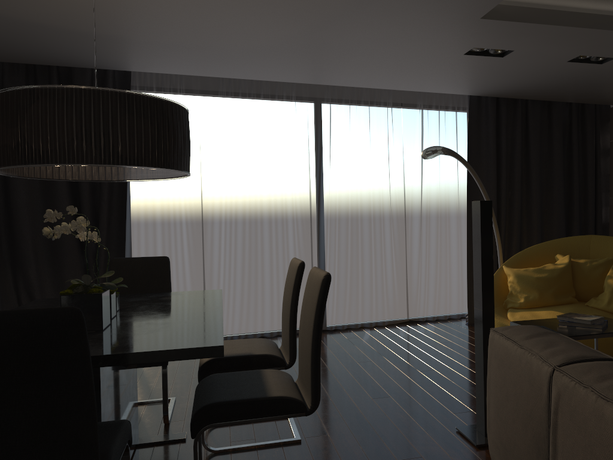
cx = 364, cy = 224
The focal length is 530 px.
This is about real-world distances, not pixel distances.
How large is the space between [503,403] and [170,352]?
4.43 ft

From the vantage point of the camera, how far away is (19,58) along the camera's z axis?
13.5ft

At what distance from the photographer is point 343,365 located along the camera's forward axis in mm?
4308

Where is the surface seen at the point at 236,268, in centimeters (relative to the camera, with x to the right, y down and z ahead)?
(-129, 44, 531)

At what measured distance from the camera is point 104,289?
2.15 m

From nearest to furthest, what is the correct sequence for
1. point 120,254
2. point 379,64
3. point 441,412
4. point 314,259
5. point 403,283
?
point 441,412, point 379,64, point 120,254, point 314,259, point 403,283

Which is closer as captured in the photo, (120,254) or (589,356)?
(589,356)

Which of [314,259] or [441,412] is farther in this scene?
[314,259]

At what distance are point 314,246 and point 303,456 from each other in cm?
307

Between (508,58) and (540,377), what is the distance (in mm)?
3203

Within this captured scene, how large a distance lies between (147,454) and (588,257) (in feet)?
12.4

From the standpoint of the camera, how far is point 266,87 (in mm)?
5379

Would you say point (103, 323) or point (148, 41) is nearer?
point (103, 323)

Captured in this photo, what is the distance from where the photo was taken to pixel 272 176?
540 centimetres

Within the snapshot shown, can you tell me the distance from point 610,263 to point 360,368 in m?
2.23

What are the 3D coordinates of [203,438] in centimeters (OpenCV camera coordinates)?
(-82, 109, 268)

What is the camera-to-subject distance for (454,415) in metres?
3.15

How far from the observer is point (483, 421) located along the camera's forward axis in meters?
2.81

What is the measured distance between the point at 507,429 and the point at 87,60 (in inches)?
160

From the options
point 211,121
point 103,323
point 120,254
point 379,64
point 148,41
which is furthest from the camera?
point 211,121

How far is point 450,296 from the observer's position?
20.3ft

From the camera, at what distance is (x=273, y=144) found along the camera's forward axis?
17.9 feet

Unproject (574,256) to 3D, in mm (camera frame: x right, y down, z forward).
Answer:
(1885, 285, 4715)
